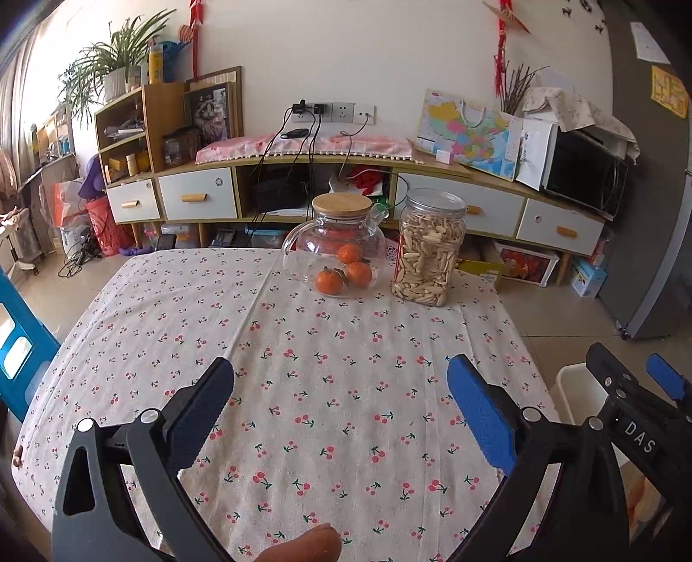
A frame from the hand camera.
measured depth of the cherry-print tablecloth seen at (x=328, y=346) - 0.320 m
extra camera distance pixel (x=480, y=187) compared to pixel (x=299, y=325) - 0.408 m
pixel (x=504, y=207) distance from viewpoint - 0.777 m
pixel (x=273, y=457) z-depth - 0.205 m
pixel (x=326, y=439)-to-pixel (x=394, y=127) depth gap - 0.696 m
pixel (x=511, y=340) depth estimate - 0.330 m
